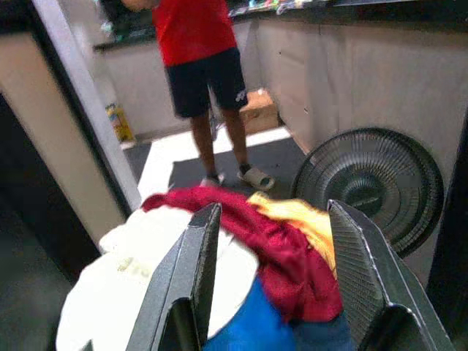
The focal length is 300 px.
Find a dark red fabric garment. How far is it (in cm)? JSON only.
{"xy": [300, 284], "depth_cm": 34.3}
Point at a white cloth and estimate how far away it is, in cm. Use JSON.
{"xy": [101, 307], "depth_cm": 35.5}
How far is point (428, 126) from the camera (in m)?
0.73
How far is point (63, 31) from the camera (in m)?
1.04
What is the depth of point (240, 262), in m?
0.35
